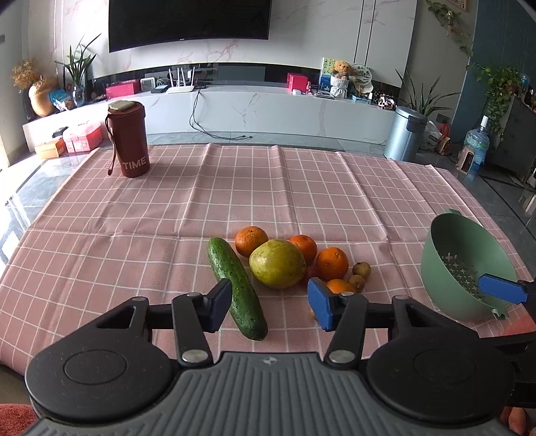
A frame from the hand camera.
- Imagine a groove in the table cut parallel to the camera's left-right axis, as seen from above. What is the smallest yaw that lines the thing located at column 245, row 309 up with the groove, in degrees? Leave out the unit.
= 65
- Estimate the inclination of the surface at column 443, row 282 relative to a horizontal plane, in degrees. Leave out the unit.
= 78
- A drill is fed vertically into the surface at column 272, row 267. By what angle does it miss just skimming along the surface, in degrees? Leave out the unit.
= 43
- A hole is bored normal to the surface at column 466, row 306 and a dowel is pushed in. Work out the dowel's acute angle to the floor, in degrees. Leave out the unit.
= 12
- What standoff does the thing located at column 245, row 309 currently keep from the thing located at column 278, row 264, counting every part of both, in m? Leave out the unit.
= 0.008
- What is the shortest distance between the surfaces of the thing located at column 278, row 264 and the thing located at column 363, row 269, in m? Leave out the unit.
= 0.081
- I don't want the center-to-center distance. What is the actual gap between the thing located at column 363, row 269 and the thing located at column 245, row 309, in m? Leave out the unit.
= 0.144
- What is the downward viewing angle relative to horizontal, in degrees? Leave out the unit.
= 41
